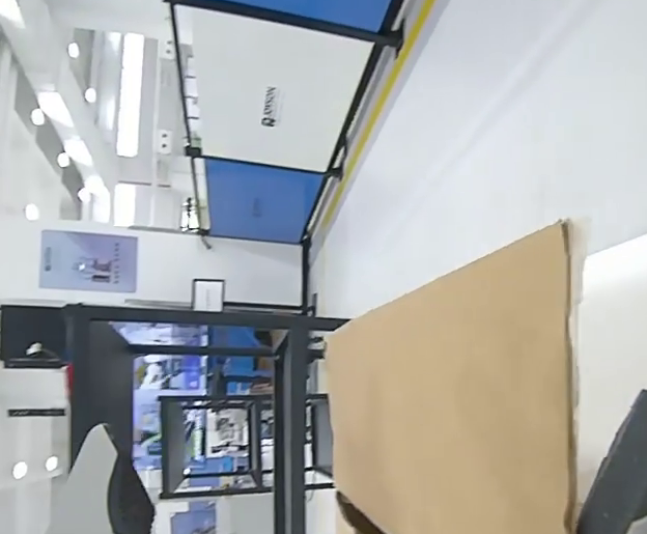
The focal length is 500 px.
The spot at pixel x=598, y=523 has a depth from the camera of 74 mm.
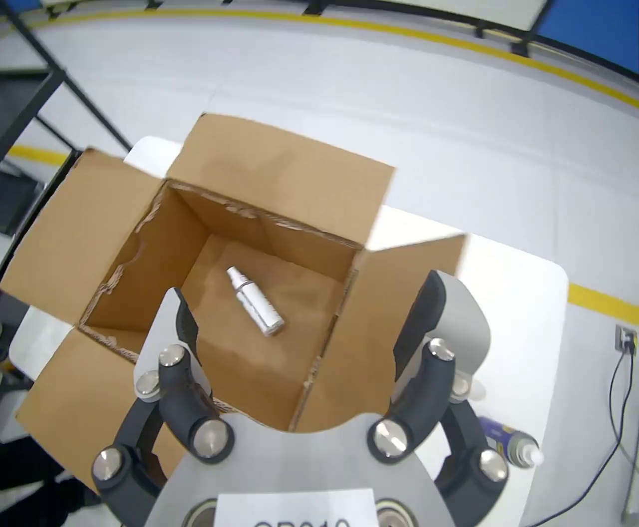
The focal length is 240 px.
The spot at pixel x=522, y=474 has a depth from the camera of 339 mm.
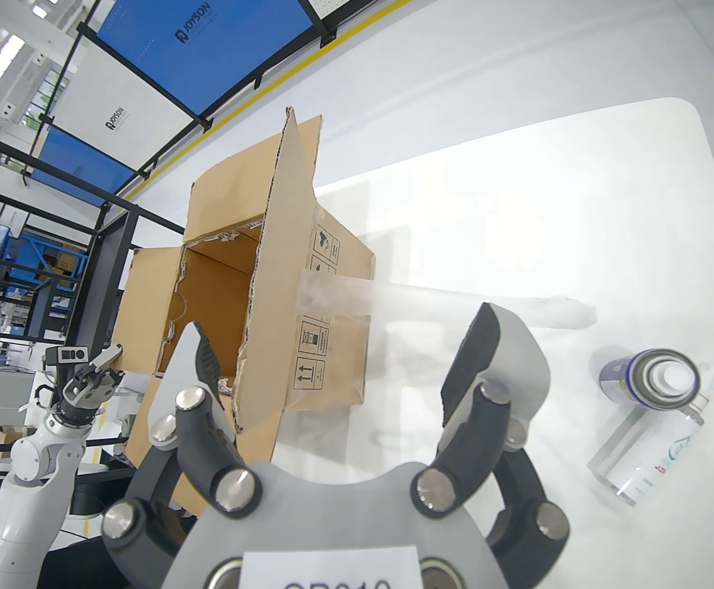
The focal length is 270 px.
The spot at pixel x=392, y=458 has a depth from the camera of 351 mm.
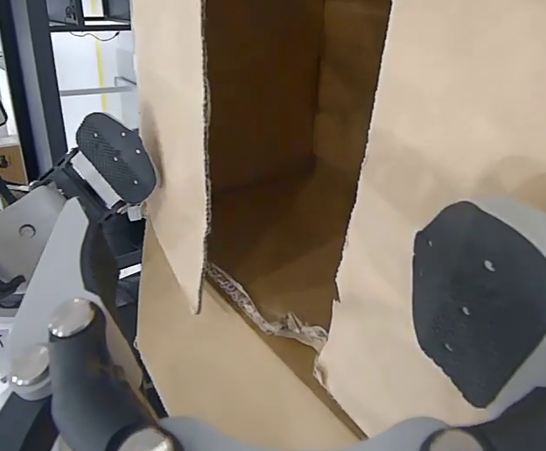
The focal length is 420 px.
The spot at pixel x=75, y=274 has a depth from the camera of 97 mm.
